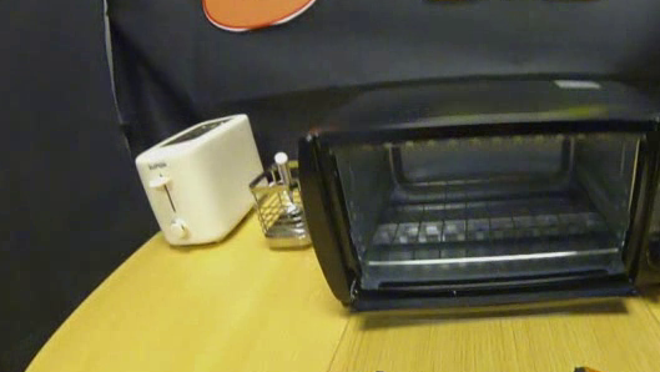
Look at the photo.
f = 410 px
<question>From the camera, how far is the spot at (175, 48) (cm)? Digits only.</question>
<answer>76.2</answer>
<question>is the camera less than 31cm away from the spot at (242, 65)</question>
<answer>no</answer>
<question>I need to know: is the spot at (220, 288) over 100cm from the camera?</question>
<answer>no</answer>
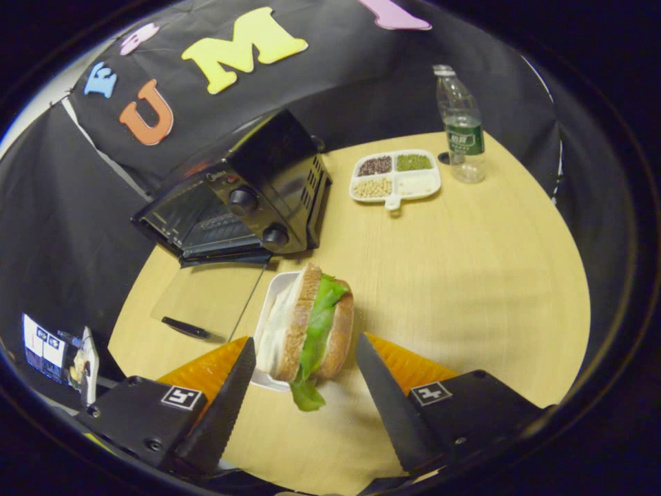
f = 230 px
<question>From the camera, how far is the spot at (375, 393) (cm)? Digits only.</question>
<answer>9.6</answer>
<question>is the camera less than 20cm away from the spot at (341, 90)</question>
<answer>no</answer>
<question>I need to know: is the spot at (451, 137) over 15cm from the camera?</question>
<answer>yes</answer>
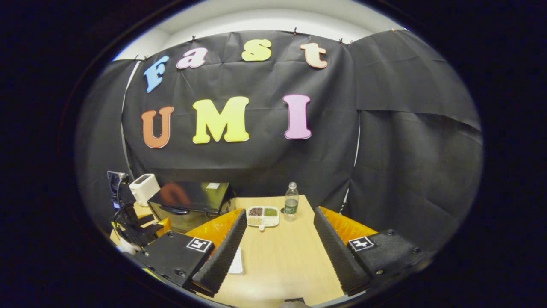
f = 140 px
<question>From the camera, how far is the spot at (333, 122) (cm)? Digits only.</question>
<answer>77.1</answer>
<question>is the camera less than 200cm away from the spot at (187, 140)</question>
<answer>yes</answer>
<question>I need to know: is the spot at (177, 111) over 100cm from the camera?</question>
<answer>no</answer>
